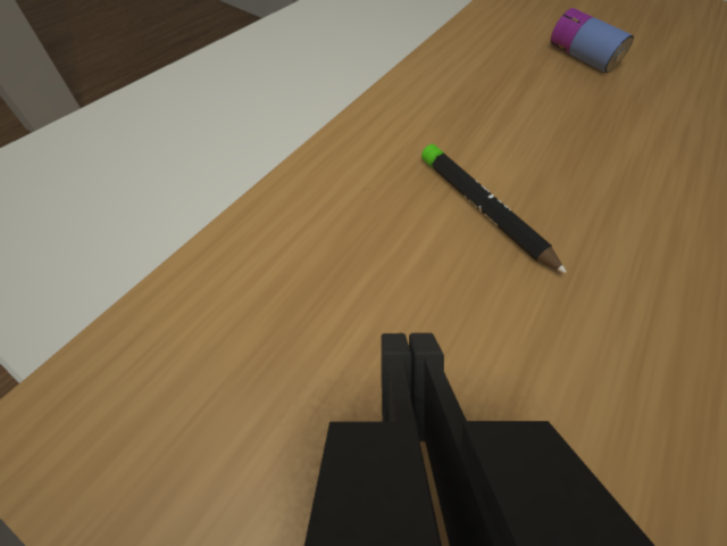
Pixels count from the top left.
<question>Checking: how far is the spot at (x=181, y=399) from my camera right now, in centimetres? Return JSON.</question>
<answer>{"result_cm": 15}</answer>
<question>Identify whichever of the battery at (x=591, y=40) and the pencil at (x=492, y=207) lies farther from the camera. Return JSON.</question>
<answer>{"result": "battery"}</answer>
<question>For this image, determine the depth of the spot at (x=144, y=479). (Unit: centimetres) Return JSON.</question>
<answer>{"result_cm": 13}</answer>
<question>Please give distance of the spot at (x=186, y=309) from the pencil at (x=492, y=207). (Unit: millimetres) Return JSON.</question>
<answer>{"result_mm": 151}</answer>
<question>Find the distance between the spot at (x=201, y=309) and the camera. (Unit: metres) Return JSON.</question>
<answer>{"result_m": 0.17}</answer>
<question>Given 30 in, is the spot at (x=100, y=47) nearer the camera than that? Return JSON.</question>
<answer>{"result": false}</answer>
